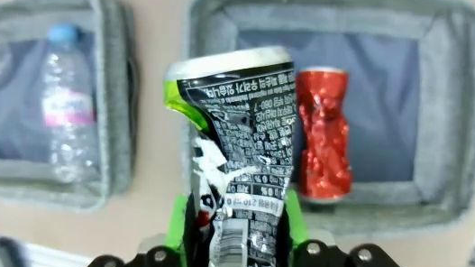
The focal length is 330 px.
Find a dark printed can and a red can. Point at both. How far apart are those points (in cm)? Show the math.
Dark printed can: pixel (238, 193), depth ≈ 11.4 cm
Red can: pixel (324, 134), depth ≈ 29.4 cm
Offset across the image ≈ 9.1 cm
Depth offset = 29.4 - 11.4 = 18.0 cm
Total distance = √(offset across the image² + depth offset²) = √(9.1² + 18.0²) = 20.2 cm
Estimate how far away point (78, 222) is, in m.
0.390
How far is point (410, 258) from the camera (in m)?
0.349
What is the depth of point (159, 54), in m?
0.349
